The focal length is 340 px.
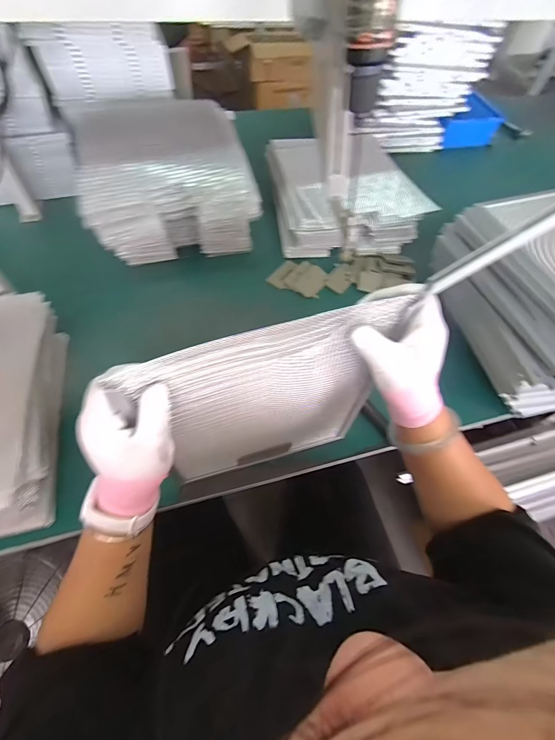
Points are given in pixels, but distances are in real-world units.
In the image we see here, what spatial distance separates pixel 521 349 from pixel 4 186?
3.506 feet

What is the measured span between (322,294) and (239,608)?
601 mm

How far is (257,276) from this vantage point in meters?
0.760

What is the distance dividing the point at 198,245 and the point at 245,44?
196.9cm

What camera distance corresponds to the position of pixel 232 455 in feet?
1.662

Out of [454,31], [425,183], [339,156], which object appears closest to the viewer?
[339,156]

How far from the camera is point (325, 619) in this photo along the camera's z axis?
30.5 cm

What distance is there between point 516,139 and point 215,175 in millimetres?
1137

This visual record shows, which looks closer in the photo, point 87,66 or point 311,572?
point 311,572

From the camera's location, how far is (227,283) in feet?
2.498

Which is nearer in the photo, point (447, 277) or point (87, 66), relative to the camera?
point (447, 277)

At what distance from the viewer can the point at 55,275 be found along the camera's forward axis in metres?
0.909

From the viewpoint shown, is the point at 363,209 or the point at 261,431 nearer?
the point at 261,431

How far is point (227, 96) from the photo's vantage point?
222.3 cm

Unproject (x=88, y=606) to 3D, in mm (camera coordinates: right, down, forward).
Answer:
(-175, 220, 316)

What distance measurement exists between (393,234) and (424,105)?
476 millimetres

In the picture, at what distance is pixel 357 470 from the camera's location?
0.804 metres

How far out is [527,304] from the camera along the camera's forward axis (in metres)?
0.520

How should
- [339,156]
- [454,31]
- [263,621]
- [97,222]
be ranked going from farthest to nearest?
[454,31] > [97,222] > [339,156] > [263,621]

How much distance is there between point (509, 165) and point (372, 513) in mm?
1196

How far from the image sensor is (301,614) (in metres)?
0.314

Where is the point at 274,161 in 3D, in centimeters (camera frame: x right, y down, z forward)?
(-0.8, -51.4, 84.1)

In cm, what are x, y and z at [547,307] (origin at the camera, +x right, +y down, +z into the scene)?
(39.2, -9.2, 49.6)
